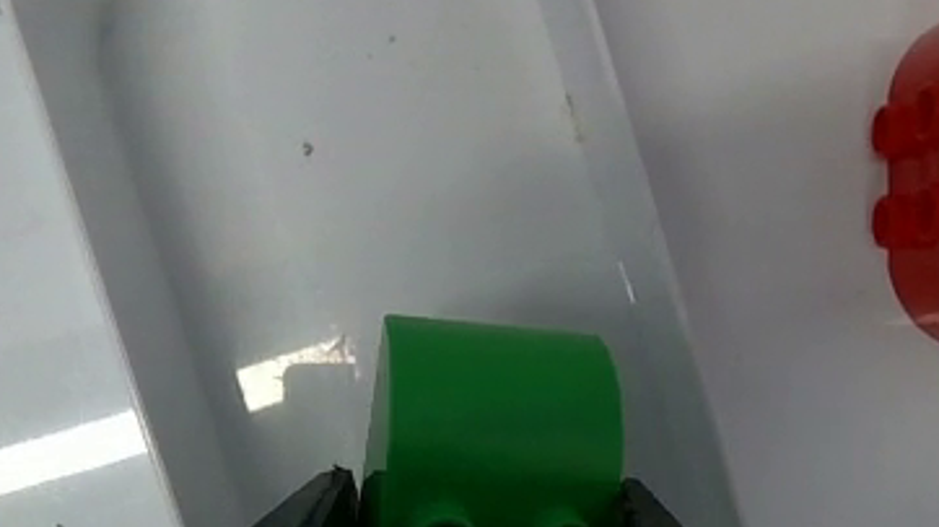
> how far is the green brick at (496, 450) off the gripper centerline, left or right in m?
Right 0.003 metres.
